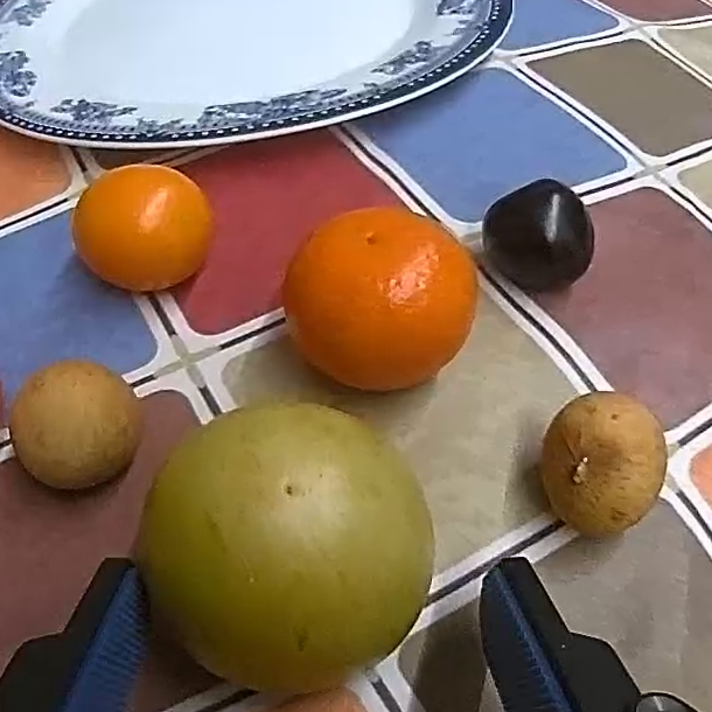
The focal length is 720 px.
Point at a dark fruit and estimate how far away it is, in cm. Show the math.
Pixel: (538, 236)
Edge pixels: (515, 189), (561, 291)
Apparent size = √((561 - 515)² + (291 - 189)²) = 112 px
True size ≈ 2.7 cm
Distance from the camera = focal length × true size / apparent size = 720 × 2.7 / 112 = 17.4 cm
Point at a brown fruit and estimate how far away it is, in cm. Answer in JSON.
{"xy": [605, 463], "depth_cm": 12.4}
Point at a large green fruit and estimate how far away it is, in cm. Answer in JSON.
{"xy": [287, 551], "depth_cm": 9.7}
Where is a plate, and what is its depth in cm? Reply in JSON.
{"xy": [71, 113], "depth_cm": 21.2}
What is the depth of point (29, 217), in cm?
20.1
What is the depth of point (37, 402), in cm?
13.5
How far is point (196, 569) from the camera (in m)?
0.100
